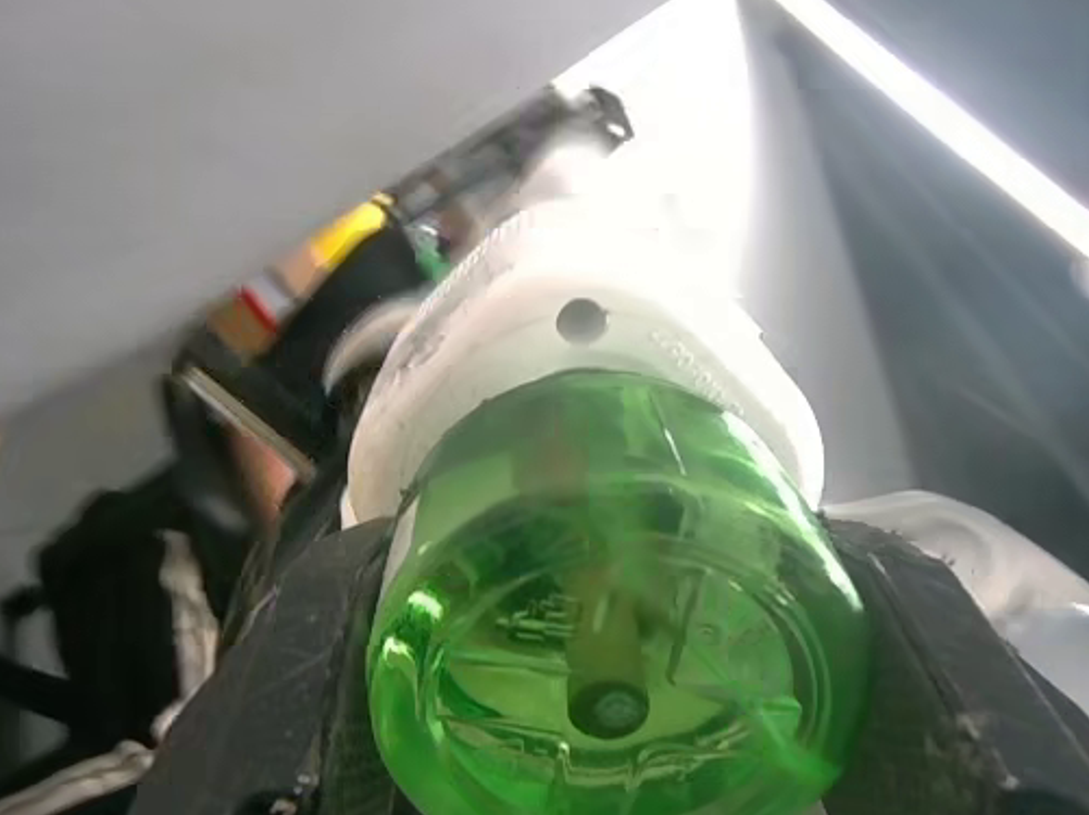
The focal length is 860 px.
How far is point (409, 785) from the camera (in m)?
0.075
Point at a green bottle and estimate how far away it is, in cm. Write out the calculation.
Pixel: (618, 644)
Edges: (385, 580), (866, 682)
Apparent size = sqrt((866 - 385)**2 + (682 - 580)**2) = 492 px
Physical size ~ 4.2 cm
Distance = focal length * physical size / apparent size = 860 * 4.2 / 492 = 7.3 cm
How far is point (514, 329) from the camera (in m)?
0.098
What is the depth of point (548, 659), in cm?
7.4
